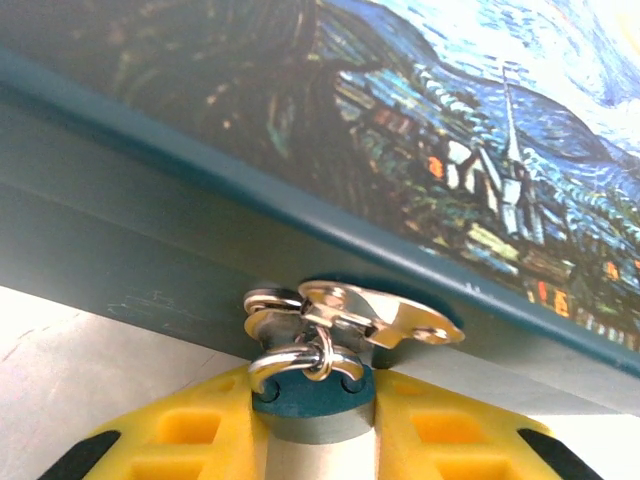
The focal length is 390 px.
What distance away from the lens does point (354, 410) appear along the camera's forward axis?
7.6cm

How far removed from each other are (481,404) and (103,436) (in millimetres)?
64

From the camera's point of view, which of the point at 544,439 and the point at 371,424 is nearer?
the point at 544,439

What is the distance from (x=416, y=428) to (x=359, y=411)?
14mm

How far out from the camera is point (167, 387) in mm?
95

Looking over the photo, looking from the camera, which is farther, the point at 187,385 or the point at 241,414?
the point at 187,385

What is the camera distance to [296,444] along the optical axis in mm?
101

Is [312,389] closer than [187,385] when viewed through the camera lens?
Yes

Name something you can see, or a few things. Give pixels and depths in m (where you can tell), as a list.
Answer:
- silvery shackle (299,361): 0.067 m
- padlock (312,398): 0.075 m
- metal hasp (385,313)
- starry-night box (421,150)

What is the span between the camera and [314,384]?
77 mm

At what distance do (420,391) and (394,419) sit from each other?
1.2cm

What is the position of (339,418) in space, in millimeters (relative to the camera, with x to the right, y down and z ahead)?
(5, 34, 76)

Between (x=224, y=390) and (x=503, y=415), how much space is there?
0.170 ft

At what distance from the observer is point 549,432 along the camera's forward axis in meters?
0.063

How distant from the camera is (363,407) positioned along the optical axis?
7.7 cm

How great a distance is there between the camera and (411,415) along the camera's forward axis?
0.223ft

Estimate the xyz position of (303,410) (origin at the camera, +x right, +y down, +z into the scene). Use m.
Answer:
(-0.002, 0.032, 0.074)

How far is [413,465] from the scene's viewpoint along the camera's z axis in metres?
0.055
